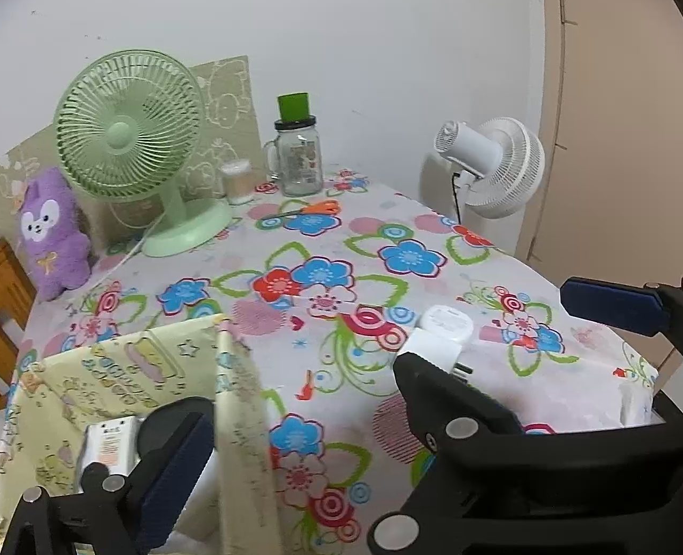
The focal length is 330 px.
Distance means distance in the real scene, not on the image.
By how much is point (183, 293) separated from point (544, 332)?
424mm

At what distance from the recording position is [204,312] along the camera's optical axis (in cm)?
35.0

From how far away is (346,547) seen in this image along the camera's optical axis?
0.16 meters

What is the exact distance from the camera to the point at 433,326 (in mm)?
282

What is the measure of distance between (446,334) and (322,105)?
58.5 centimetres

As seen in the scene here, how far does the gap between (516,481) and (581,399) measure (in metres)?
0.26

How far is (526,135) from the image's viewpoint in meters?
0.65

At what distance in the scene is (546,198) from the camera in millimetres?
1112

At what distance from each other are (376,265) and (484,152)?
529mm

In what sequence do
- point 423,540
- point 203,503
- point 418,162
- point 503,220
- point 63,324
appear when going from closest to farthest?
point 423,540 < point 203,503 < point 63,324 < point 418,162 < point 503,220

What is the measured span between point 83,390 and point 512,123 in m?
0.95

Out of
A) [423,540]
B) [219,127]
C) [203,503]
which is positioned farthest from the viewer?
[219,127]

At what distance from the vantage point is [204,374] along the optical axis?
213 millimetres

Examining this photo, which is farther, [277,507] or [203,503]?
[277,507]

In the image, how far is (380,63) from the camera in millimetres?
653

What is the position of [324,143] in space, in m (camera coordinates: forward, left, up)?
(0.701, 0.038, 0.307)

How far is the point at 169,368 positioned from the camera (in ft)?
0.66

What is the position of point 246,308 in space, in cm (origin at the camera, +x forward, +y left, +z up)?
(34.3, 10.3, -3.2)

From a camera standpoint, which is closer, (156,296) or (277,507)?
(277,507)

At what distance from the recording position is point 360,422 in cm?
23.4

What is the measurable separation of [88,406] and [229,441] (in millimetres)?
180

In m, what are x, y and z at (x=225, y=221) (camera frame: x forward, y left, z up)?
(0.518, 0.192, 0.098)

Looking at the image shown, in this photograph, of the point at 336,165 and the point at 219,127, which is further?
the point at 336,165
